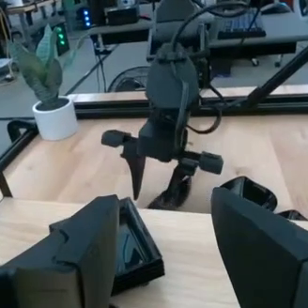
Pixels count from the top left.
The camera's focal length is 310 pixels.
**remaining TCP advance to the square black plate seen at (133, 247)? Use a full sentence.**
The forward distance from the fingertips along the gripper's pointing direction to the square black plate seen at (133, 247) is 69mm.

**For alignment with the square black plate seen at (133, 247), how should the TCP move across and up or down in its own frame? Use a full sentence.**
The planar move that aligns the end effector with the square black plate seen at (133, 247) is 10mm left and 76mm down.

